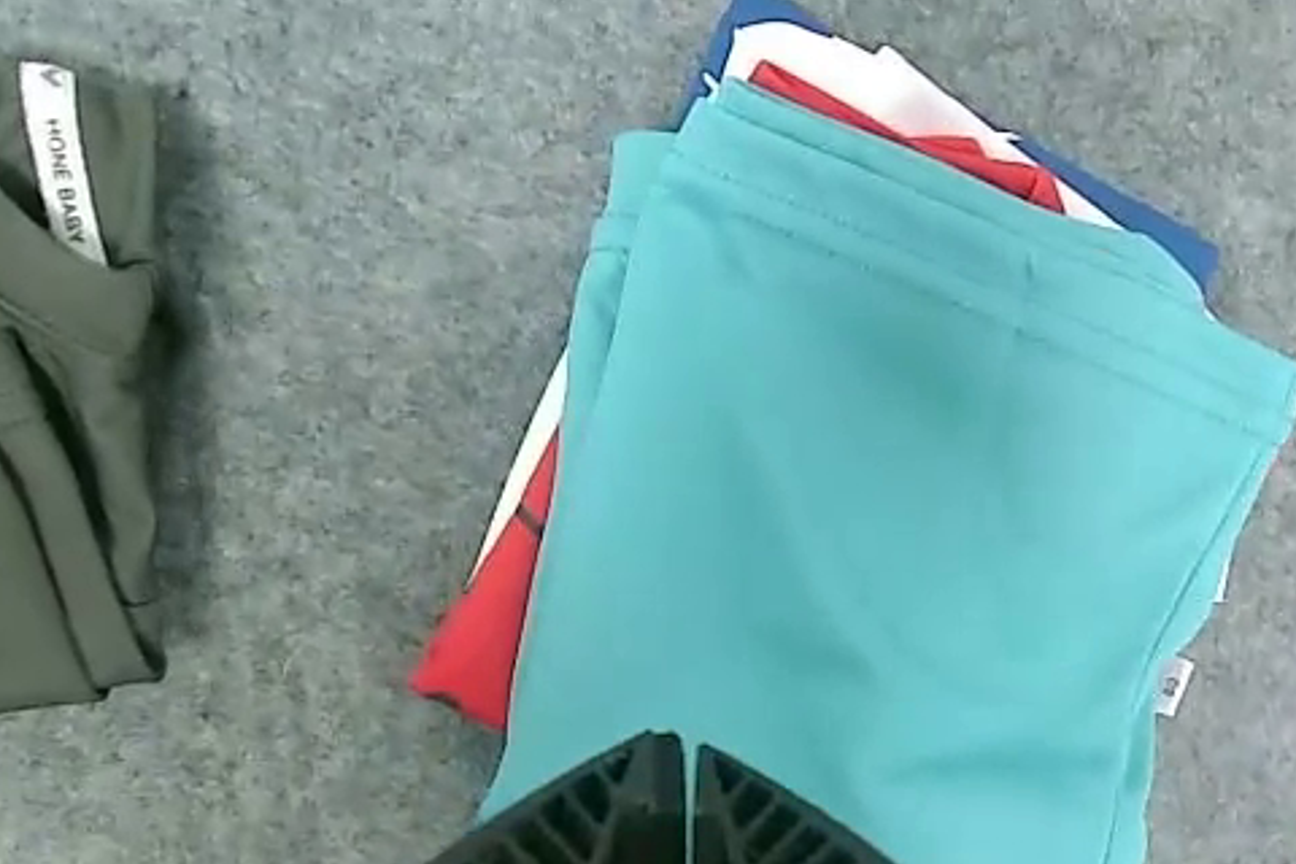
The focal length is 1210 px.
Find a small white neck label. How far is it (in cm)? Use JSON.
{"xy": [66, 152], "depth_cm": 27.3}
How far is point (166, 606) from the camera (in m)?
0.277
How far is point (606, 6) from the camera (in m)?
0.308
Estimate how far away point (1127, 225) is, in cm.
33.4
